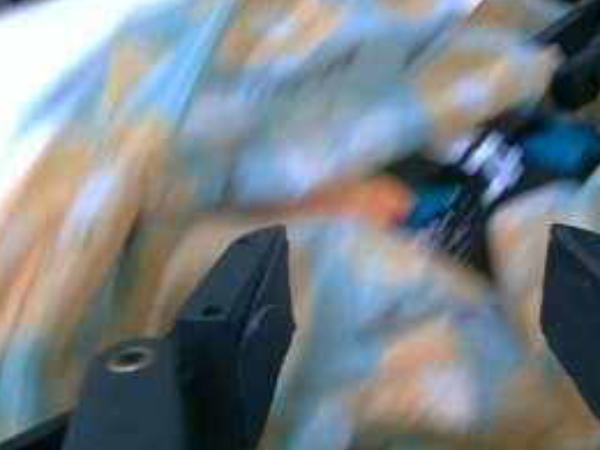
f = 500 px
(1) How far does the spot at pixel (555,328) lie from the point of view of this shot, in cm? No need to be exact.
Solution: 9 cm
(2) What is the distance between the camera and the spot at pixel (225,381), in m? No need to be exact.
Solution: 0.07 m
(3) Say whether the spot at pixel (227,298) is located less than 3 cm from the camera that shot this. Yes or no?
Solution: no
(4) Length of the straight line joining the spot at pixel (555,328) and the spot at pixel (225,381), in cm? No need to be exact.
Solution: 6 cm
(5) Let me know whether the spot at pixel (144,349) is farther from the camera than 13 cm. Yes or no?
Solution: no
